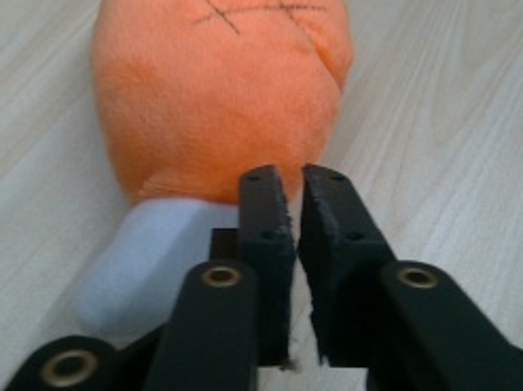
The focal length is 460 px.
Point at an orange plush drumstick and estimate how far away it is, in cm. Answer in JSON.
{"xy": [223, 56], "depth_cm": 12.1}
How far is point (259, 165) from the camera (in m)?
0.10
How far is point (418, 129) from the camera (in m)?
0.17
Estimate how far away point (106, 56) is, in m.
0.12
